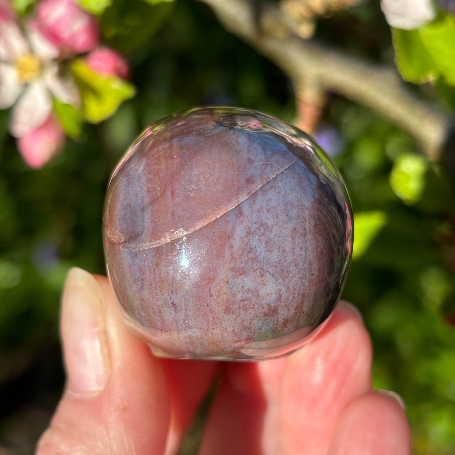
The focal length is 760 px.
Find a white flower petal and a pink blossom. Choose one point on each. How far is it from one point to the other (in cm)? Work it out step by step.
White flower petal: pixel (31, 109), depth ≈ 17.2 cm
Pink blossom: pixel (42, 143), depth ≈ 17.4 cm
Offset across the image ≈ 0.8 cm
Depth offset = 17.4 - 17.2 = 0.2 cm
Distance = √(offset across the image² + depth offset²) = √(0.8² + 0.2²) = 0.8 cm
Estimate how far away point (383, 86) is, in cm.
18.7
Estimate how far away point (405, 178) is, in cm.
17.7
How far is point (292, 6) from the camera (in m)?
0.181
